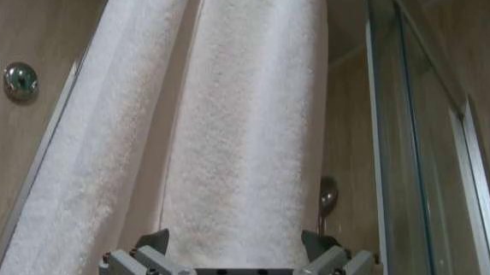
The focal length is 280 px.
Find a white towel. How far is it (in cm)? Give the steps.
Position in the image: (203, 73)
Edges: (65, 108), (316, 207)
Size in pixels = sqrt((316 - 65)^2 + (207 - 108)^2) = 270 px
Physical size: about 32.8 cm
Distance = focal length * physical size / size in pixels = 280 * 32.8 / 270 = 34.0 cm
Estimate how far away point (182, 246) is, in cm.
27.4
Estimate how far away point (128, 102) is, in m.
0.279
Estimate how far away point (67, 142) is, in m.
0.343
